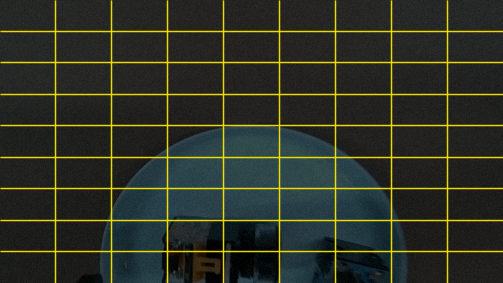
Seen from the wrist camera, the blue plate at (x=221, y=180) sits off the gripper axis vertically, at 0.027 m up.
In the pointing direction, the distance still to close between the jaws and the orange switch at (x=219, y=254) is 0.045 m.
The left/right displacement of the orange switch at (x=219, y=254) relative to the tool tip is 0.004 m left.
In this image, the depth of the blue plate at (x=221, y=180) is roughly 0.238 m.
